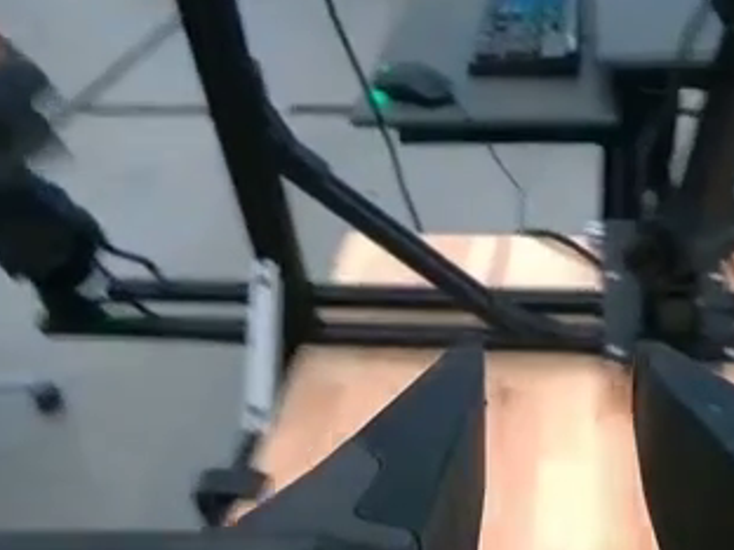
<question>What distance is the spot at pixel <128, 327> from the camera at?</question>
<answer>The depth is 84.0 cm.</answer>
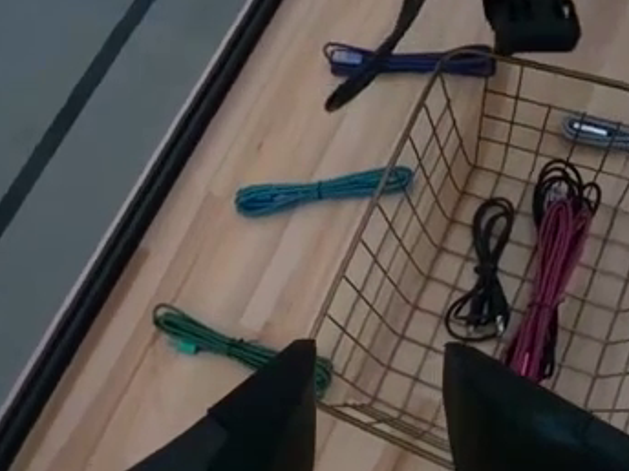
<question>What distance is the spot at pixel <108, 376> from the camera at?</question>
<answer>The depth is 53.5 cm.</answer>
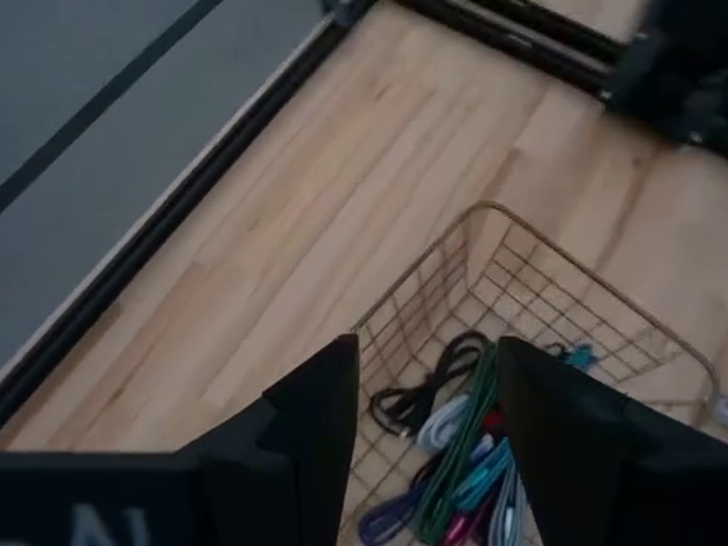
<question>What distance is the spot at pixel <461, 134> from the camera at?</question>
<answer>The depth is 55.5 cm.</answer>
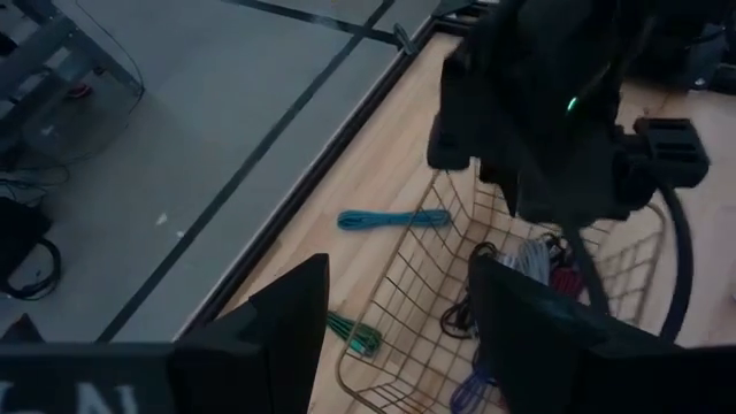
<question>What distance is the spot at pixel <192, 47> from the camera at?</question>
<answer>The depth is 252.2 cm.</answer>
